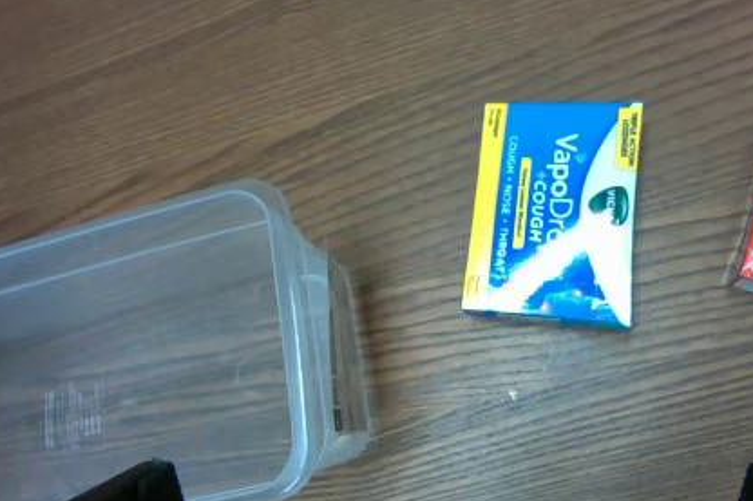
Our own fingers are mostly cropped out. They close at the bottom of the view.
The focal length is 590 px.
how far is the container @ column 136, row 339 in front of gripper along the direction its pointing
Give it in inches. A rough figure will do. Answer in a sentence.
Measured along the approach axis, the fingertips are short of the container @ column 136, row 339 by 9 in.
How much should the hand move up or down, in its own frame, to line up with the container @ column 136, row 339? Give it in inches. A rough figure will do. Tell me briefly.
Move 4 in down.
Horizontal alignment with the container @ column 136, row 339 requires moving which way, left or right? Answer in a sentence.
With respect to the fingers, the container @ column 136, row 339 is located on the left.
